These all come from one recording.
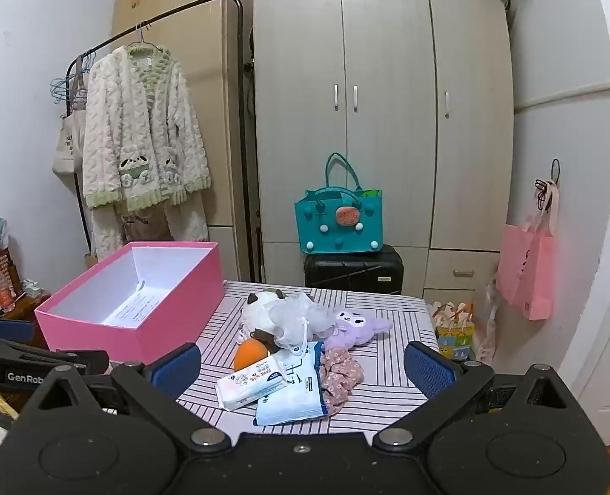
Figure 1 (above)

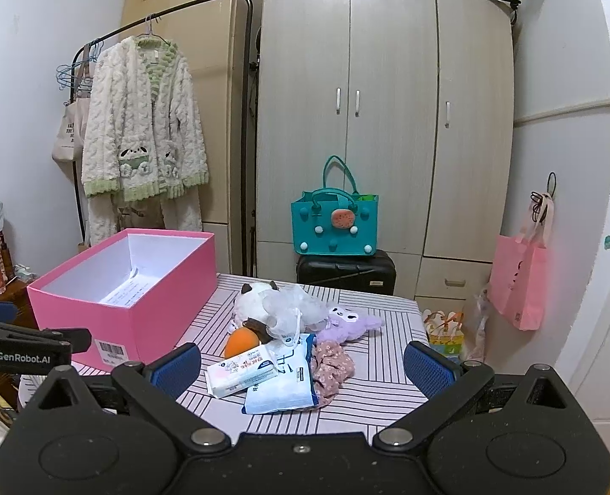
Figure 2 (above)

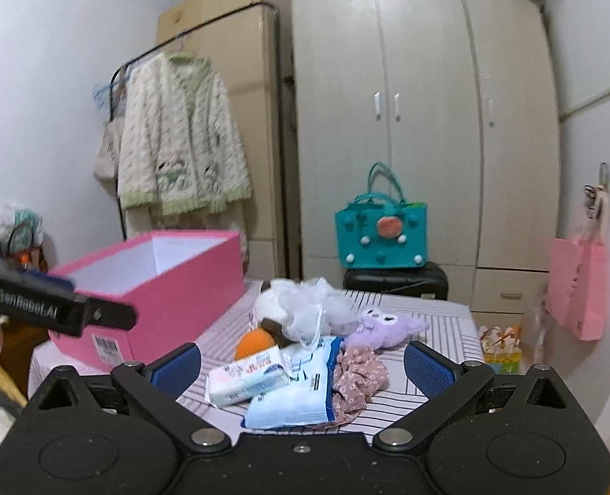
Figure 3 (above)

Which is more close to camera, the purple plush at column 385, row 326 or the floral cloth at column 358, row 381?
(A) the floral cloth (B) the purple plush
A
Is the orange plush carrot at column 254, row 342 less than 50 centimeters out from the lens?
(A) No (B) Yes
B
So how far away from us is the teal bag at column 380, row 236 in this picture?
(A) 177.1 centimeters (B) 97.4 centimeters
B
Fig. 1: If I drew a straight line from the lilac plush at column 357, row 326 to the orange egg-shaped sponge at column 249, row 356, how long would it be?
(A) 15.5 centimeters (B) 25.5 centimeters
A
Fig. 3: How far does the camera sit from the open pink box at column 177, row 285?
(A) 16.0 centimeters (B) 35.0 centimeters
B
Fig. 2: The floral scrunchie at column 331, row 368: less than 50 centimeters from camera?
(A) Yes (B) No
A
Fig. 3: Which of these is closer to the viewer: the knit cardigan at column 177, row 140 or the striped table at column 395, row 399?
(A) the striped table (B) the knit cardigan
A
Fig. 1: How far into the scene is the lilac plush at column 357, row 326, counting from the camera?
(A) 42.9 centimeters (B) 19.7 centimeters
A
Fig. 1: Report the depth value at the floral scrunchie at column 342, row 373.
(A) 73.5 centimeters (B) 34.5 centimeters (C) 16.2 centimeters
B
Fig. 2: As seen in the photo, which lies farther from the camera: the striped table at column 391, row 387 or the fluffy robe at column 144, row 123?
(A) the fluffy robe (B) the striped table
A
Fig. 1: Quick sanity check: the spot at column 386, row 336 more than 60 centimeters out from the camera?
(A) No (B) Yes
A
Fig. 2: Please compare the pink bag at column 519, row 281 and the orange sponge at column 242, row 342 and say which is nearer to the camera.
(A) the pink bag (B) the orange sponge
B
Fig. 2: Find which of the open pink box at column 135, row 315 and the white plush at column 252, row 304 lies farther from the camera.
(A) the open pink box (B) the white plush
B
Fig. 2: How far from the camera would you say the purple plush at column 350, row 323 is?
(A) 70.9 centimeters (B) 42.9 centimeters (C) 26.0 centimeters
B
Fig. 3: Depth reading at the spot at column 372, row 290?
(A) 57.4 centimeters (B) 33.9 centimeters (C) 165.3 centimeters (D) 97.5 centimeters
D
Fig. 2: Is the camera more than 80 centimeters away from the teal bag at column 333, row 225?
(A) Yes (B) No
A
